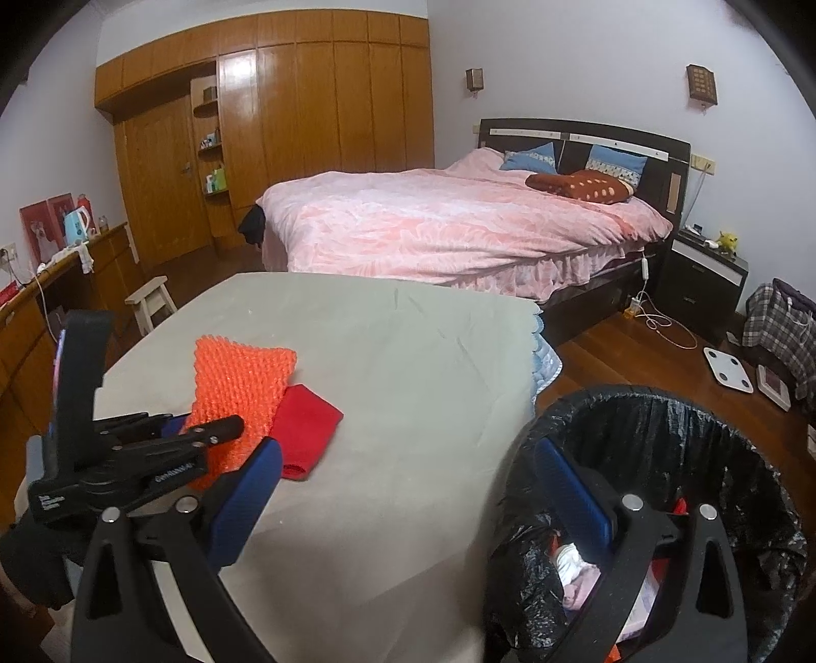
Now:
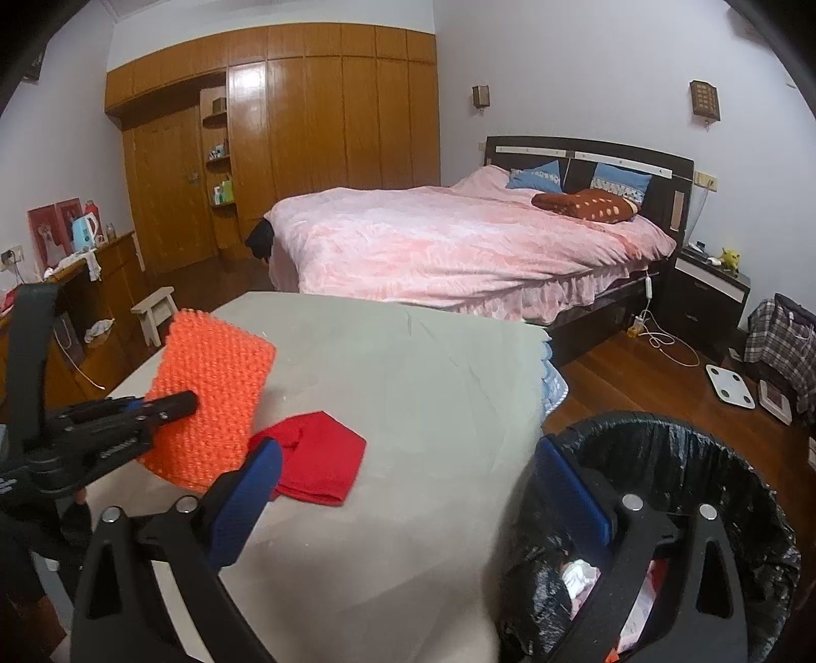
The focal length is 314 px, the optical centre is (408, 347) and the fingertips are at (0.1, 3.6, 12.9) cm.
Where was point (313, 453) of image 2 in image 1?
[288, 427]
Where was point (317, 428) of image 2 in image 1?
[293, 401]
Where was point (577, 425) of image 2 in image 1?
[570, 397]
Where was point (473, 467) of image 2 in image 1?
[460, 442]
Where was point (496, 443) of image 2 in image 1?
[484, 417]
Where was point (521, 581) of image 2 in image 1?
[508, 564]
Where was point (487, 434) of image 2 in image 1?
[476, 409]
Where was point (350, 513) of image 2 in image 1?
[327, 489]
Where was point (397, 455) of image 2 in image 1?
[380, 430]
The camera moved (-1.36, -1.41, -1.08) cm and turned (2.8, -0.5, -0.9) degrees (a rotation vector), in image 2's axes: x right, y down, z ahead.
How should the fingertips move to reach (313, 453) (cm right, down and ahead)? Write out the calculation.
Same point in image 1: (288, 427)
Lens distortion: too large to triangulate
Depth ~ 23.1 cm
Right of the camera ~ -7.5 cm
Down from the camera ~ 8.4 cm
Offset = (right, down, depth) - fingertips = (-7.5, 8.4, 23.1) - (0.1, 3.6, 12.9) = (-7.6, 4.8, 10.2) cm
Is that point where the fingertips would close? no
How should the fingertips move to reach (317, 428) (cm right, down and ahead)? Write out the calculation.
Same point in image 1: (293, 401)
Lens distortion: too large to triangulate
Depth ~ 25.2 cm
Right of the camera ~ -7.7 cm
Down from the camera ~ 6.8 cm
Offset = (right, down, depth) - fingertips = (-7.7, 6.8, 25.2) - (0.1, 3.6, 12.9) = (-7.8, 3.2, 12.3) cm
Is that point where the fingertips would close? no
